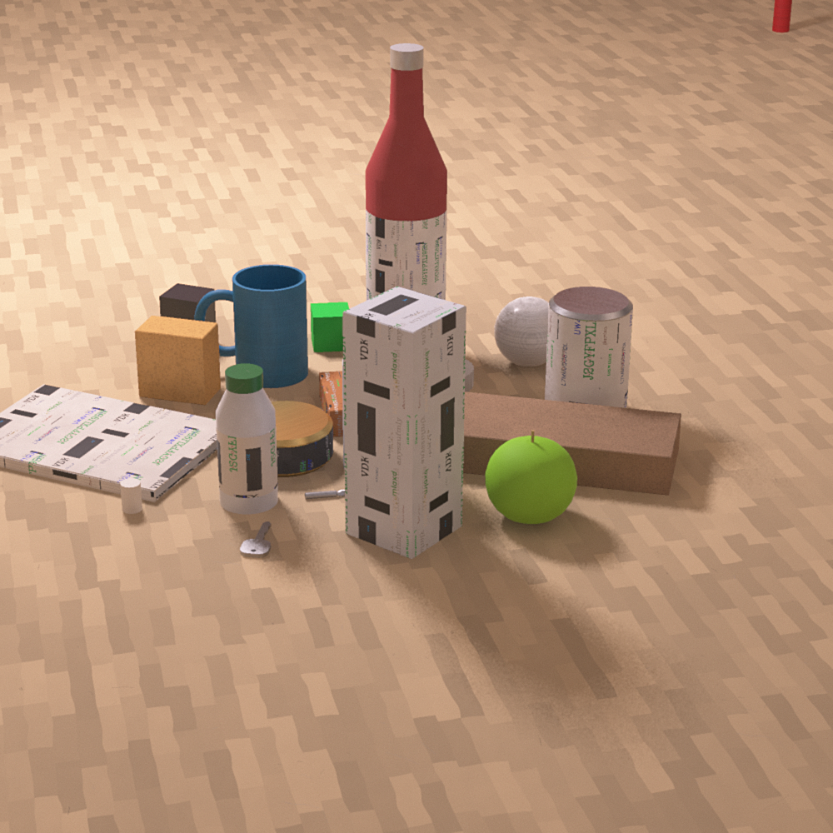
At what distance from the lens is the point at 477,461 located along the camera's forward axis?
4.960 ft

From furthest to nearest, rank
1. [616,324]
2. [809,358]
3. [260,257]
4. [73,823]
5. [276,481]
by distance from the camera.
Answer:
[260,257]
[809,358]
[616,324]
[276,481]
[73,823]

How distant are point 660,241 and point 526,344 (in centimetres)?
41.4

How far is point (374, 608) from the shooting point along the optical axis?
1.325 m

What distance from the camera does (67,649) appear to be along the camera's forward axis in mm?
1273

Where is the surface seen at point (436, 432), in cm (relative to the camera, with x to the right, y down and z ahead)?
(1.5, 1.2, 136.8)

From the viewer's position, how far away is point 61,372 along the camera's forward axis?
1.701 meters

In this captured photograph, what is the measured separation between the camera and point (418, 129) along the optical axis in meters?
1.630

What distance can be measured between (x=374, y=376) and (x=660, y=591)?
26.9 cm

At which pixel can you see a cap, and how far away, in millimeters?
(131, 496), 1446 millimeters

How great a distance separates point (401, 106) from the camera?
5.321 ft

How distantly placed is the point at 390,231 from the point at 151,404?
270 millimetres

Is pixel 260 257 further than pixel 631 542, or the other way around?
pixel 260 257

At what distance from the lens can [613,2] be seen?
3.119 metres

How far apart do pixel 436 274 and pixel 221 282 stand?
32.5 cm

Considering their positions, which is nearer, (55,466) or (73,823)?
(73,823)

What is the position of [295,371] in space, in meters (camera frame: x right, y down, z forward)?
(-0.113, -0.042, 1.675)

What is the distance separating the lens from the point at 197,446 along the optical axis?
154.0 cm
